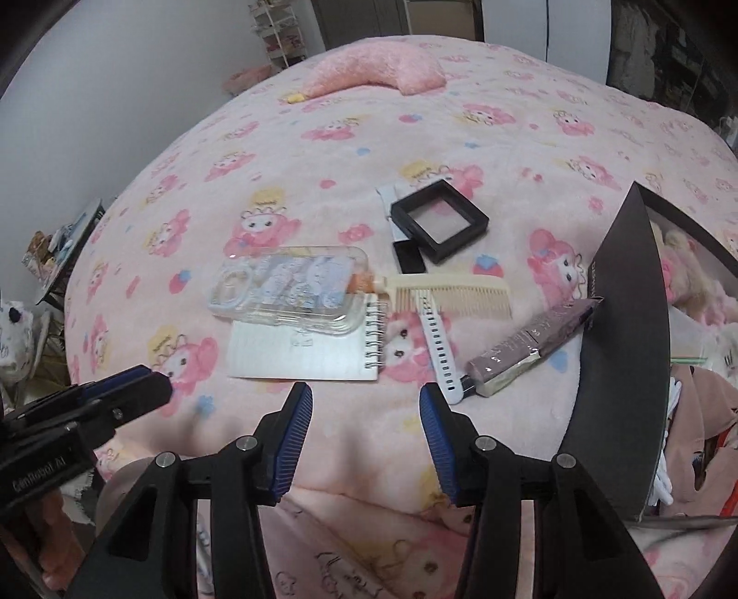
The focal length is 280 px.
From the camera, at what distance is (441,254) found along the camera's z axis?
0.771 feet

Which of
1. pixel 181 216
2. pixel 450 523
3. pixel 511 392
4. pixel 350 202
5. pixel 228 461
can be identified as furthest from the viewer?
pixel 181 216

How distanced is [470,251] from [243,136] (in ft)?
1.588

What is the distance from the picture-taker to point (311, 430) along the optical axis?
0.184 metres

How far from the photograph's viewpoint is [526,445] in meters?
0.157

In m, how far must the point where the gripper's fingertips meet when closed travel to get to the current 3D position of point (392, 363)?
0.080

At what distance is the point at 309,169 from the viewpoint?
1.057 ft

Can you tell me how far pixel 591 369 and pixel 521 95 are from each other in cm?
53.7

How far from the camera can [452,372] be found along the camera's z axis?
0.622ft

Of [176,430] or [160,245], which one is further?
[160,245]

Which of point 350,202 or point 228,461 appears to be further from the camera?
point 350,202

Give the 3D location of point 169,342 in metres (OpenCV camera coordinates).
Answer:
(-0.199, 0.027, 0.240)

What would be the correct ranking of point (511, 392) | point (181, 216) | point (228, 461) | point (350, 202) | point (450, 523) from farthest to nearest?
1. point (181, 216)
2. point (350, 202)
3. point (511, 392)
4. point (450, 523)
5. point (228, 461)

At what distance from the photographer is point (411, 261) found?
24.7 centimetres

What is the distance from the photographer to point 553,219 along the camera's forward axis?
0.230 m

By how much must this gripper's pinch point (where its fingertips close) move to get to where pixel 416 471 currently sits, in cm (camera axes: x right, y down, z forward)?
(3.1, 6.1, 2.7)

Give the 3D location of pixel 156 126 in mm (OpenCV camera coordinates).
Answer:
(-1363, -1238, 1162)

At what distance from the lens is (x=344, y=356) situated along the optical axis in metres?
0.210

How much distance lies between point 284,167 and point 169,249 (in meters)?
0.187

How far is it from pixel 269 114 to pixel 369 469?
2.190ft

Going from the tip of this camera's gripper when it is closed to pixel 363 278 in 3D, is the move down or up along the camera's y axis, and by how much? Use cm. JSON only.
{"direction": "up", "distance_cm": 6.7}

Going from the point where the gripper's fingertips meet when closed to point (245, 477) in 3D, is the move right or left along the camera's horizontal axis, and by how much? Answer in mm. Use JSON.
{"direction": "left", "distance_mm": 33}

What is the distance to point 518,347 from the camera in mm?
182

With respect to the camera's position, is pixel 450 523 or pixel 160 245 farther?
pixel 160 245

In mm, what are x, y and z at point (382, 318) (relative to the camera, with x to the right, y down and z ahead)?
(14, 2, 224)

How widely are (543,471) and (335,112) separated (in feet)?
1.797

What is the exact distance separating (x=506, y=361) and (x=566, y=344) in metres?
0.066
